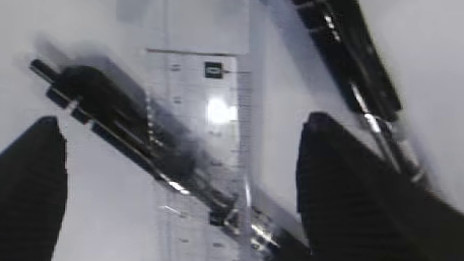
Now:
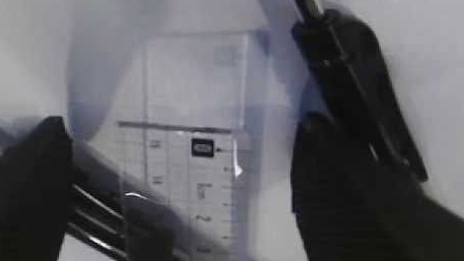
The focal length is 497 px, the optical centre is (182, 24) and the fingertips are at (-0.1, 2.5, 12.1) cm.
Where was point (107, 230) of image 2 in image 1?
[136, 139]
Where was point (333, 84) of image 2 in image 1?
[316, 22]
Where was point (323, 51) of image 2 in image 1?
out of view
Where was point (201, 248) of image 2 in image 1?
[214, 161]
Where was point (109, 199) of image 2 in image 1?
[138, 115]
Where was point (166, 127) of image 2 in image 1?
[183, 53]
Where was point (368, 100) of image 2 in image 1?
[346, 36]
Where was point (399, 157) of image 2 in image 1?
[376, 90]
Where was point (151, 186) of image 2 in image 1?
[172, 104]
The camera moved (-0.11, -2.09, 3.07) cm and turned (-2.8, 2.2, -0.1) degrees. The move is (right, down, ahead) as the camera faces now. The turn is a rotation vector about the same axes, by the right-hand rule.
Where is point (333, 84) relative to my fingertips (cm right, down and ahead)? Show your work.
Same point in image 1: (316, 22)
Lens distortion: small
Without the rotation = (316, 22) rotated by (2.8, -2.2, 0.1) degrees = (296, -2)
Shift in y = -2 - 84 = -86 px
Pixels from centre = -2 - 24 = -26 px
Depth = (focal length * move down - pixels from centre * move ahead) / shift = (497 * (-2.09) - (-26) * 3.07) / (-86) = (-1038.73 - (-79.82)) / (-86) = -958.91 / (-86) = 11.2 cm
Right of the camera = (x - centre x) * depth / focal length = (333 - 182) * 11.2 / 497 = 3.4 cm
Down from the camera = (y - centre y) * depth / focal length = (84 - 24) * 11.2 / 497 = 1.4 cm
Offset = (right, down, depth) - fingertips = (3.4, 1.4, 11.2) - (-0.1, 2.5, 12.1) = (3.5, -1.1, -0.9) cm
Between the fingers? maybe
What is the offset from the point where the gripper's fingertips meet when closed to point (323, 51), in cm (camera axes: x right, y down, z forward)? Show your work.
Same point in image 1: out of view, so can't triangulate
Depth ≈ 10.7 cm
Right of the camera = (x - centre x) * depth / focal length = (323 - 182) * 10.7 / 497 = 3.0 cm
Down from the camera = (y - centre y) * depth / focal length = (51 - 24) * 10.7 / 497 = 0.6 cm
Offset = (right, down, depth) - fingertips = (3.0, 0.6, 10.7) - (-0.1, 2.5, 12.1) = (3.1, -1.9, -1.4) cm
Between the fingers? no
